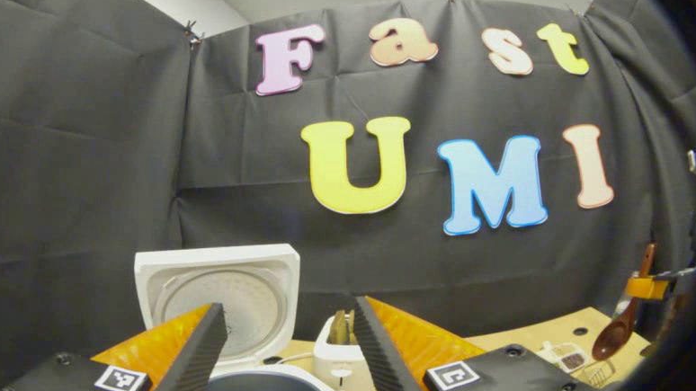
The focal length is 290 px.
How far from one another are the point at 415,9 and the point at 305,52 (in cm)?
50.3

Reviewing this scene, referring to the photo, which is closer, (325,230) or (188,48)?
(325,230)

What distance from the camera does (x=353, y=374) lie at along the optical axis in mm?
487

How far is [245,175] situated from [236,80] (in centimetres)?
47.1

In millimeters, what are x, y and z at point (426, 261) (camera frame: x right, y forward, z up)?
(240, 816, -220)

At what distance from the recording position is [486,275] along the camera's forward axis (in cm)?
77.0

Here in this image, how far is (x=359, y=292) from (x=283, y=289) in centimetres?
46.3

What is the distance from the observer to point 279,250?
425 millimetres

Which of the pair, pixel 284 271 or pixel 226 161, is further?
pixel 226 161

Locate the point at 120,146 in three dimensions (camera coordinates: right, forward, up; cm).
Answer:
(-75.0, 72.1, 18.3)

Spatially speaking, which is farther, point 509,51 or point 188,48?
point 188,48

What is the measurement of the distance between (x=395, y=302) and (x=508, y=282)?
0.364 m

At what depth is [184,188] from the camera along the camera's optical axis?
3.246 ft

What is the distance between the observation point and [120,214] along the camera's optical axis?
2.361ft

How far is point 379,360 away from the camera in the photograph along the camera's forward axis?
102mm

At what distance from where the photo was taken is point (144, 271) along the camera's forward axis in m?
0.295

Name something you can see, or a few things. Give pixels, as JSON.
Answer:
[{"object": "compartment tray", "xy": [566, 356]}, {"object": "spoon", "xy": [615, 333]}]

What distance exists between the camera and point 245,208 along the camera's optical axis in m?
0.936
